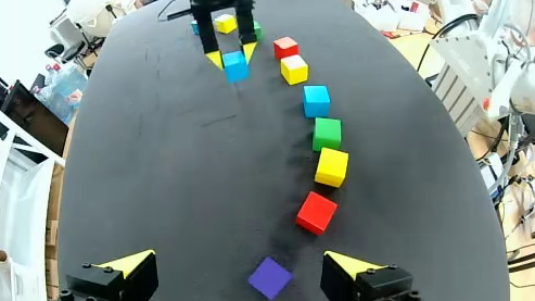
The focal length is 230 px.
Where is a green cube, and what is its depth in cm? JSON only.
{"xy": [328, 128], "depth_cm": 24.5}
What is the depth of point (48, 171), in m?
1.223
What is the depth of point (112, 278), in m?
0.067
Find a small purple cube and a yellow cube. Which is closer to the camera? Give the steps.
Small purple cube: pixel (269, 277), depth ≈ 19.2 cm
Yellow cube: pixel (332, 165), depth ≈ 22.5 cm
Compare the depths: 19.2 < 22.5
Answer: small purple cube
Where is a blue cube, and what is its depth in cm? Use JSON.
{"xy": [236, 67], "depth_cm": 29.5}
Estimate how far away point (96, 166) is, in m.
0.329
